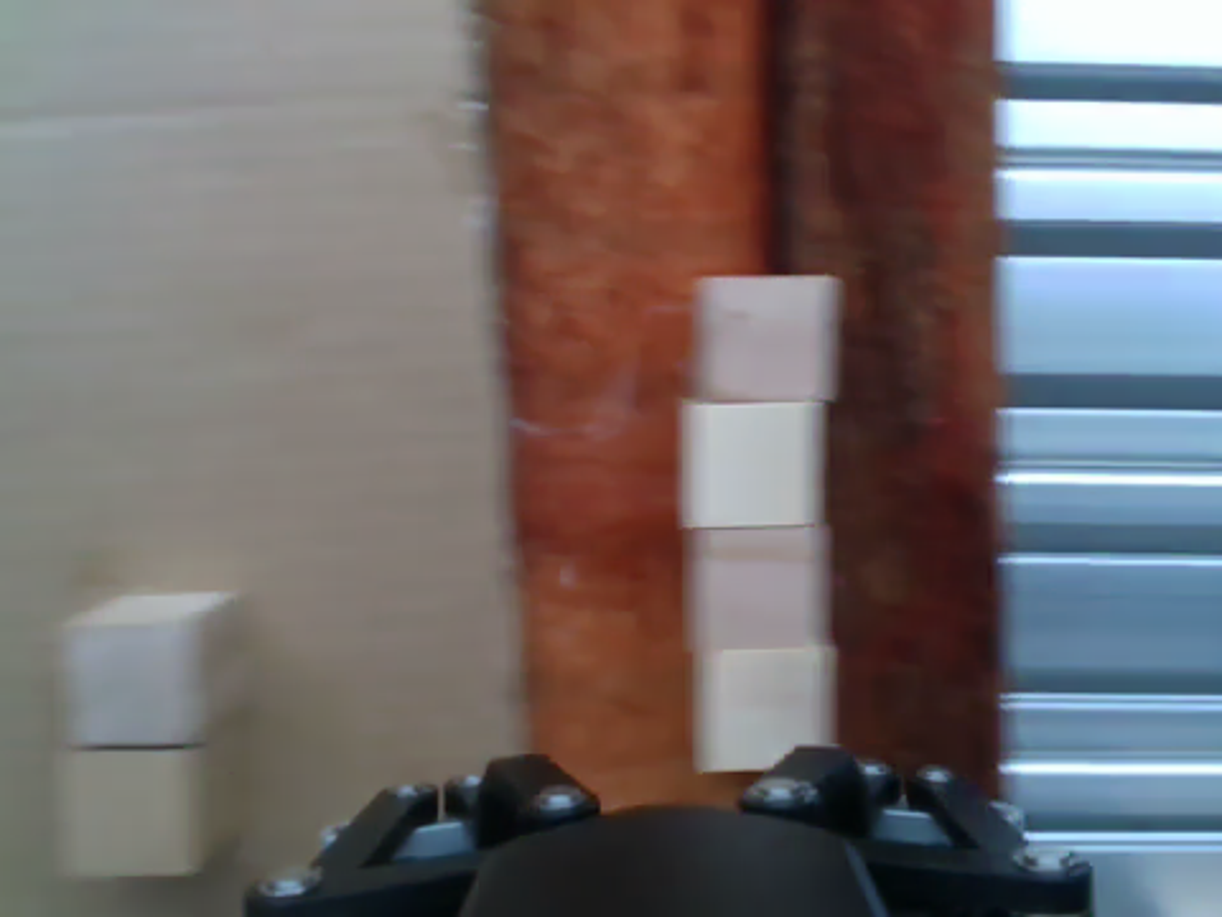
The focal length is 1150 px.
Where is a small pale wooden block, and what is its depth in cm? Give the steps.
Position in the image: (765, 709)
Opposite edges: (696, 709), (831, 709)
Span in pixels = 831 - 696 = 135 px
Real span ≈ 3.3 cm
Depth = focal length · real span / span in pixels = 1150 · 3.3 / 135 = 28.1 cm
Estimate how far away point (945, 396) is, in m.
0.30
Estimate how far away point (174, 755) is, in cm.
26.8
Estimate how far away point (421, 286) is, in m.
0.29
